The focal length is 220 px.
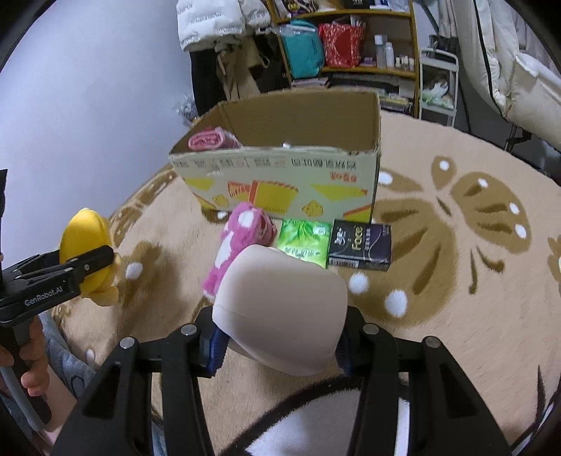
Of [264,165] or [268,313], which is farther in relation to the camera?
[264,165]

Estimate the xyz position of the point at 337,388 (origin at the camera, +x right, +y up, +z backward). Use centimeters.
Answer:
(5.0, -13.5, -14.8)

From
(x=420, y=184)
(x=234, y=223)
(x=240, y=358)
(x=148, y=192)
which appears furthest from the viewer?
(x=148, y=192)

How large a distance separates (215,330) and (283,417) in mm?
144

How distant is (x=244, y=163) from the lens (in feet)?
0.665

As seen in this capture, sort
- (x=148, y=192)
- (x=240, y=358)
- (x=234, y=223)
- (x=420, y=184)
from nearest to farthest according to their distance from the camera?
(x=240, y=358)
(x=234, y=223)
(x=420, y=184)
(x=148, y=192)

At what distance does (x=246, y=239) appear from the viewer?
20.7 centimetres

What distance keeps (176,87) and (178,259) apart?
4.100ft

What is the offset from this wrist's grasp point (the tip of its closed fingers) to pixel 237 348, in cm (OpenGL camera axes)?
(-2.0, -1.4, 4.6)

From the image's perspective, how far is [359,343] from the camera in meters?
0.071

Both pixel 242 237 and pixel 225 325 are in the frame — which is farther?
pixel 242 237

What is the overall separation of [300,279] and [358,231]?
0.499 feet

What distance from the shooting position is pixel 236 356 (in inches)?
7.27

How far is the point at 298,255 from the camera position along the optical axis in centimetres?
20.6

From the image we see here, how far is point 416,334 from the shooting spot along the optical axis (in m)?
0.155

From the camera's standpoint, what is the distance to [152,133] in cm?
100.5

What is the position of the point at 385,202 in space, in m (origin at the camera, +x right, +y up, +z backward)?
(0.135, 0.038, -0.251)

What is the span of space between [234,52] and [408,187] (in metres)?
1.123

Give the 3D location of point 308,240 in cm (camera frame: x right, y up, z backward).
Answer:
(2.9, -0.7, -21.4)

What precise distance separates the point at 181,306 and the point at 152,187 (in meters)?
0.310

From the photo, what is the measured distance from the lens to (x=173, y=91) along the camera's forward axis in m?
0.976

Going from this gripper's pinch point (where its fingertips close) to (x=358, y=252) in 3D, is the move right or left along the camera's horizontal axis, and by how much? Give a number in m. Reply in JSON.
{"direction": "right", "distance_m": 0.075}

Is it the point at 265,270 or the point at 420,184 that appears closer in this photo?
the point at 265,270

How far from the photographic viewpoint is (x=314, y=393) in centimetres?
15.0

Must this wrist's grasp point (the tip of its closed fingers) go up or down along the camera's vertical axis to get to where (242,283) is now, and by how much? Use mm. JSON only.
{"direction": "up", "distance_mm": 18}

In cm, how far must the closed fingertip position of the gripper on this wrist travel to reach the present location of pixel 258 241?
10.6

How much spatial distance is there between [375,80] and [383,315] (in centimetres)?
113.9
